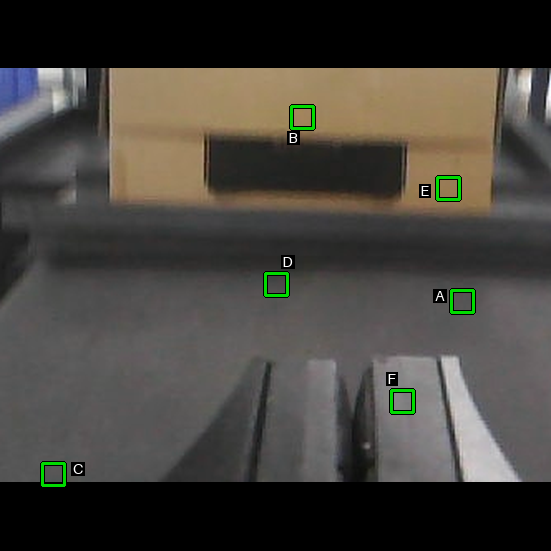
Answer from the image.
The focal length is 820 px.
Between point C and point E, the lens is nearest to point C.
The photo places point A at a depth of 0.909 m.
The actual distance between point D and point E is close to 0.236 m.
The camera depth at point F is 0.096 m.
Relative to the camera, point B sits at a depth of 0.931 m.
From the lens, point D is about 0.941 m away.
